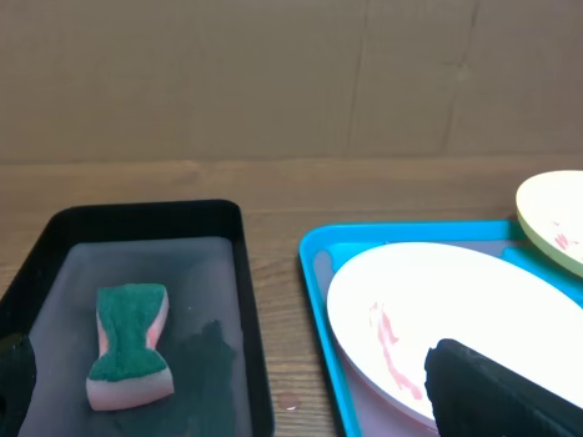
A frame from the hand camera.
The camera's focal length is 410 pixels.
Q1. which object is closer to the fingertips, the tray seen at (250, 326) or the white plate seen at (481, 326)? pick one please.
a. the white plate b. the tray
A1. b

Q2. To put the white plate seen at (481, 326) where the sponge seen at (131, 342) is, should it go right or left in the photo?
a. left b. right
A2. a

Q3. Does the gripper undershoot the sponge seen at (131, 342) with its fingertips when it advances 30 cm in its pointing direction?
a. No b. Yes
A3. a

